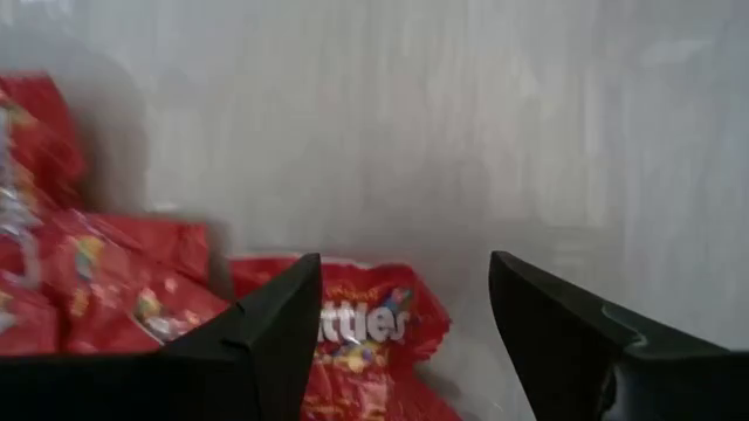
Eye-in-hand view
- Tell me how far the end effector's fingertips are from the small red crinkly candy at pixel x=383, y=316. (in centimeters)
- I'd put it at 2.4 cm.
